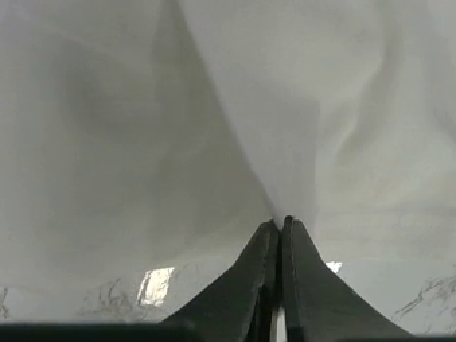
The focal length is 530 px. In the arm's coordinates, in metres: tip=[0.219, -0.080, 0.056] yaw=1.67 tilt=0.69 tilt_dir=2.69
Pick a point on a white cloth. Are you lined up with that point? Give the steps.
White cloth: at (404, 10)
Where the gripper would land, going straight down: (230, 185)
Error right in the picture ≈ 0.063 m
Error up in the picture ≈ 0.060 m
Picture right, in the arm's axes = (cos(yaw), sin(yaw)) = (cos(1.67), sin(1.67)) = (-0.099, 0.995)
Picture up, in the arm's axes = (-sin(yaw), cos(yaw)) = (-0.995, -0.099)
Move = error right × picture right + error up × picture up = 0.063 × (-0.099, 0.995) + 0.060 × (-0.995, -0.099) = (-0.066, 0.057) m
Goal = tip + move = (0.219, -0.080) + (-0.066, 0.057) = (0.153, -0.023) m
Distance to move = √((-0.066)² + 0.057²) = 0.087 m
Lined up (within 0.02 m)? 0.087 ≥ 0.02, so no
